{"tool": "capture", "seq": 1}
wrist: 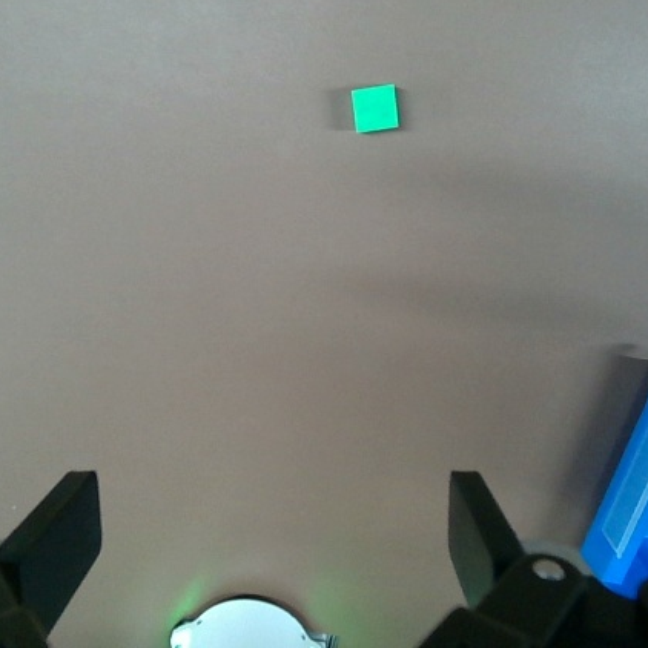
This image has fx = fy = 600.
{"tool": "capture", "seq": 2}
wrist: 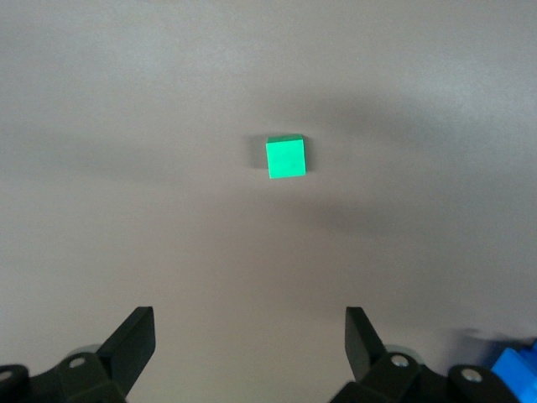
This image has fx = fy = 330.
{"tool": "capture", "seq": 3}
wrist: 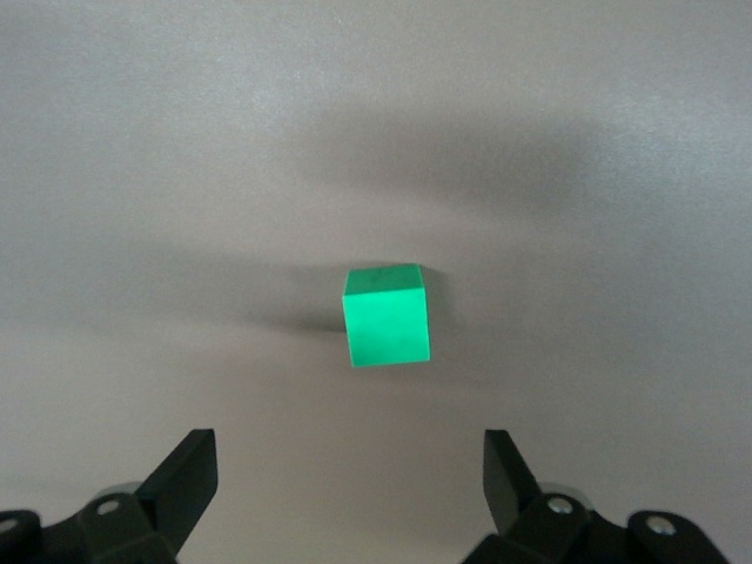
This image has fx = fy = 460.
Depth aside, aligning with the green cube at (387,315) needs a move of 1 cm to the right and 5 cm up.
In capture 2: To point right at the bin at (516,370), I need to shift 29 cm to the right and 14 cm down.
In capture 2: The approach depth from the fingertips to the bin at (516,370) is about 19 cm.
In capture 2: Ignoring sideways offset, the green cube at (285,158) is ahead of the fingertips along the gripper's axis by 15 cm.
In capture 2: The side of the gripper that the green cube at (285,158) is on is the right.
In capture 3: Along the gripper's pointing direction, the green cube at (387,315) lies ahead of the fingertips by 3 cm.
